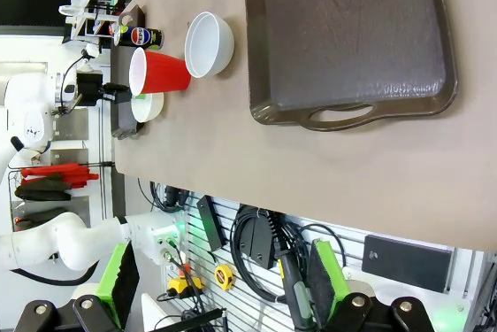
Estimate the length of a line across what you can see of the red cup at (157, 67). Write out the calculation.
Physical size ~ 7.9 cm
Endpoints: (156, 53), (161, 92)
Apparent size = sqrt((161 - 156)**2 + (92 - 53)**2) = 39 px
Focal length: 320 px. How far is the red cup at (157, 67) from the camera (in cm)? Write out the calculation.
Depth = focal length * physical size / apparent size = 320 * 7.9 / 39 = 64.8 cm
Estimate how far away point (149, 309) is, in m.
1.19
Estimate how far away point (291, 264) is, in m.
0.58
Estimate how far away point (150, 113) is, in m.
0.75
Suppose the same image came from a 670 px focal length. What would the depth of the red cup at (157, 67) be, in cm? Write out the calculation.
Depth = focal length * physical size / apparent size = 670 * 7.9 / 39 = 135.7 cm
